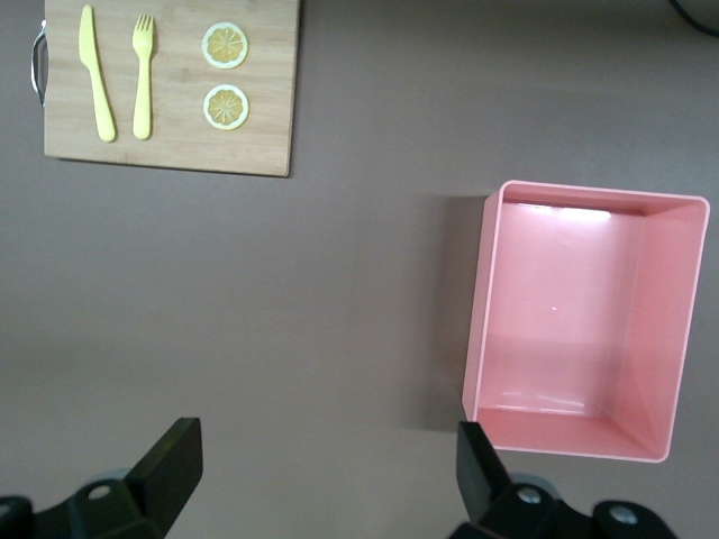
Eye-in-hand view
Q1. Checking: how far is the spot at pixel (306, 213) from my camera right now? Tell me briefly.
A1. That's 60.5 cm.

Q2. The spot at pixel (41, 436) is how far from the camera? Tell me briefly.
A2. Estimated at 64.4 cm.

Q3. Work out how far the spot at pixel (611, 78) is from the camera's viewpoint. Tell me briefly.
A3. That's 57.9 cm.

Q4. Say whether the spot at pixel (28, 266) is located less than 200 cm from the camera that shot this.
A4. yes

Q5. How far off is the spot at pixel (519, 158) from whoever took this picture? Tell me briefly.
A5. It's roughly 59.2 cm from the lens.

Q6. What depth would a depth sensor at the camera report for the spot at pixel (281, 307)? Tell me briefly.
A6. That's 61.9 cm.

